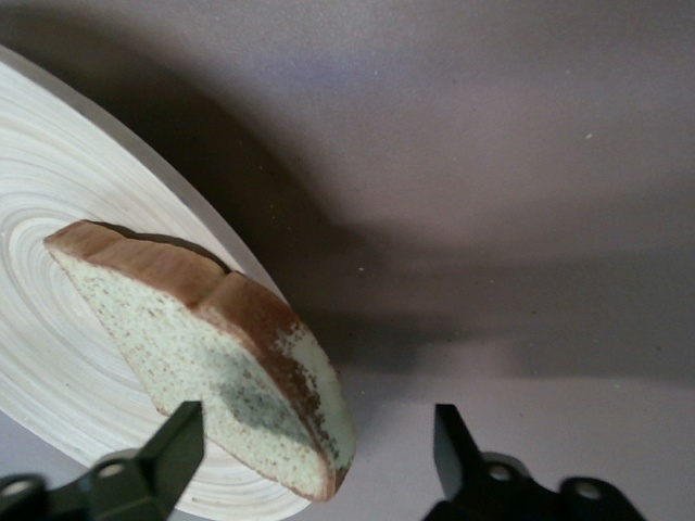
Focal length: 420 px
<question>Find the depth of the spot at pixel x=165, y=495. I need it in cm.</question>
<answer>12.0</answer>
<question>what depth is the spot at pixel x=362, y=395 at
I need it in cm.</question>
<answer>21.6</answer>
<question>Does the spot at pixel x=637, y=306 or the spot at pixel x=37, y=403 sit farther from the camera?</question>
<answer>spot at pixel x=37, y=403</answer>
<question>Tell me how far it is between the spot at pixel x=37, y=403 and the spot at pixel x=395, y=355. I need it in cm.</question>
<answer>26.6</answer>
